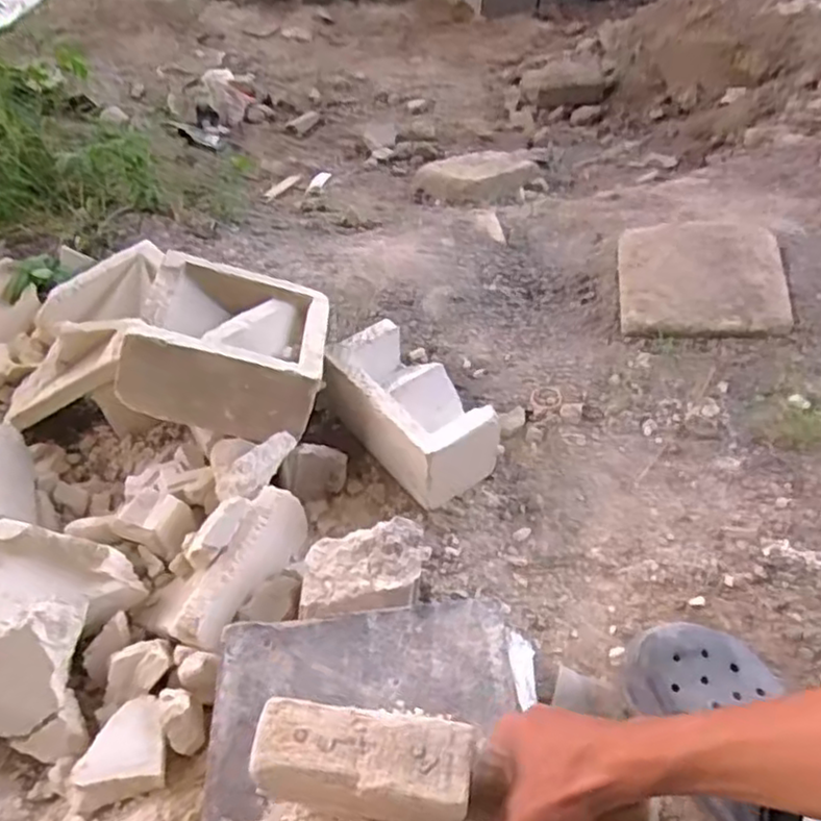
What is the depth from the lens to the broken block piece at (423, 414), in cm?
83.1
